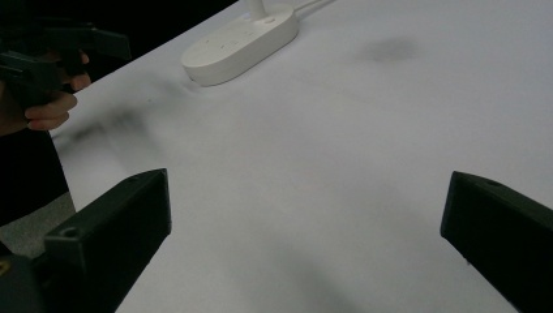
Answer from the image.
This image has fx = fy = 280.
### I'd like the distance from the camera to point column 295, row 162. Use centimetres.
approx. 23.6 centimetres

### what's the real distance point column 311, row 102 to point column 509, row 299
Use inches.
approx. 9.2 inches

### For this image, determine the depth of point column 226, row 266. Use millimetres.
approx. 189 millimetres

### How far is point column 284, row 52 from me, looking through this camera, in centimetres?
approx. 37.8 centimetres

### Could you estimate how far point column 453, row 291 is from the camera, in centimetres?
approx. 14.2 centimetres

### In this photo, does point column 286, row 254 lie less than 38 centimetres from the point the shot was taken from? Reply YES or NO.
YES

